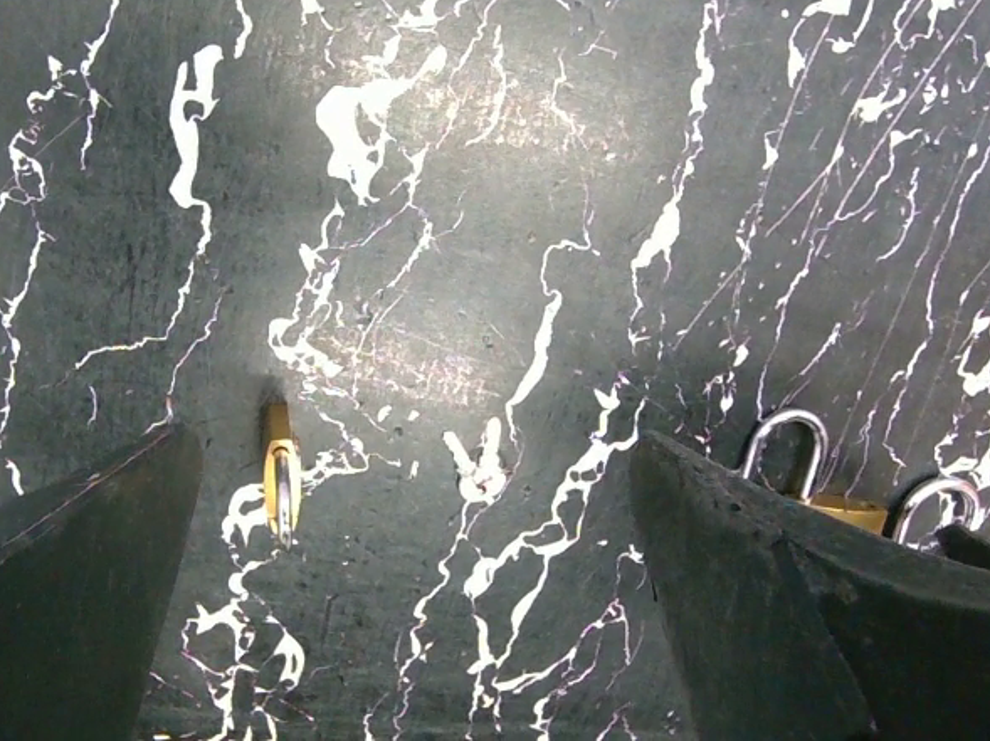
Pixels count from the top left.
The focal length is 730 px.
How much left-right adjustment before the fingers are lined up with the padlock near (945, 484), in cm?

right 26.0 centimetres

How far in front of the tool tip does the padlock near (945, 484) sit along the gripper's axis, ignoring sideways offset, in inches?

3.6 inches

